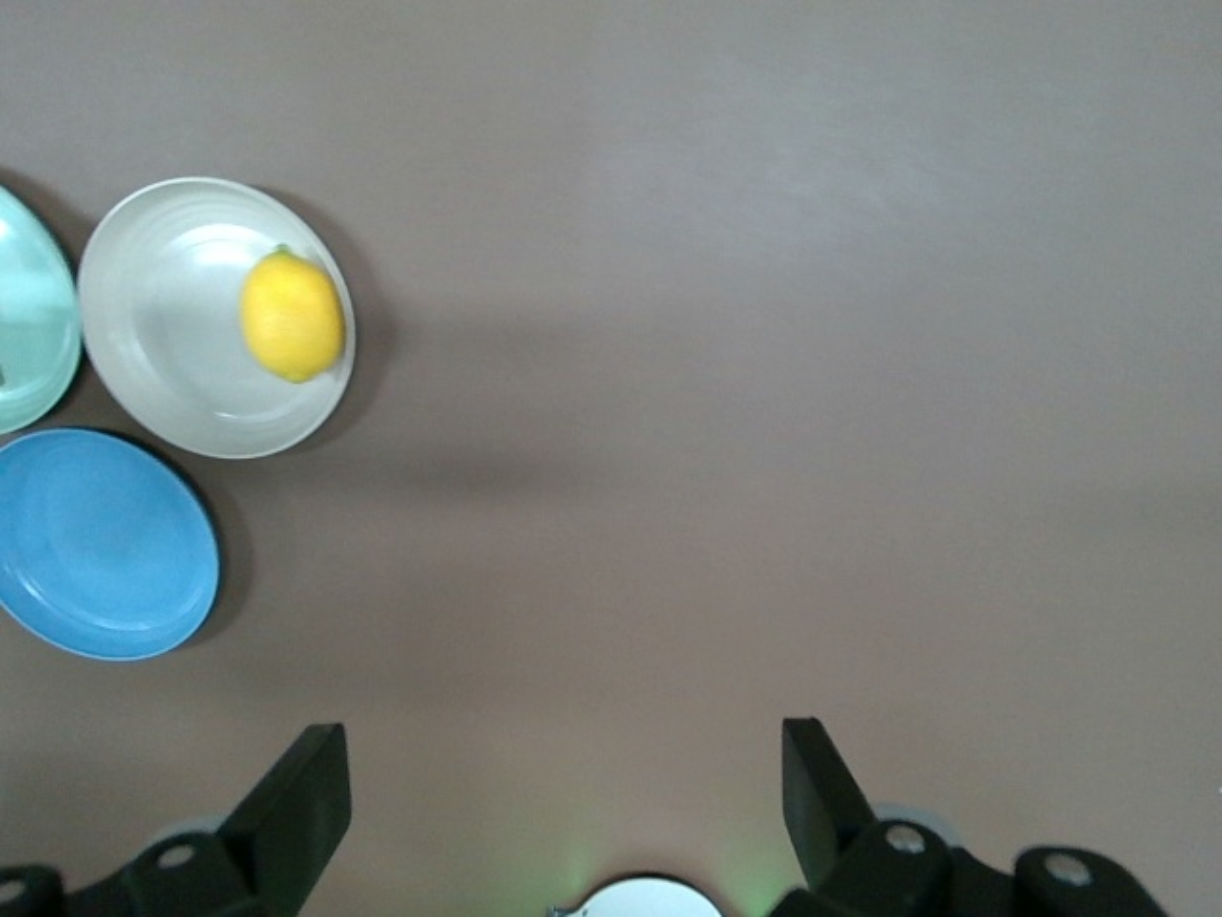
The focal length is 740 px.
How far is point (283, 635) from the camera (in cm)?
61.8
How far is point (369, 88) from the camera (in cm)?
49.7
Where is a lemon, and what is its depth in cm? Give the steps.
Pixel: (291, 300)
Opposite edges: (248, 273), (335, 360)
Apparent size = sqrt((335 - 248)^2 + (360 - 273)^2) = 123 px
Physical size ≈ 7.8 cm
Depth = focal length * physical size / apparent size = 740 * 7.8 / 123 = 46.9 cm
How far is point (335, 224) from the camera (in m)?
0.52
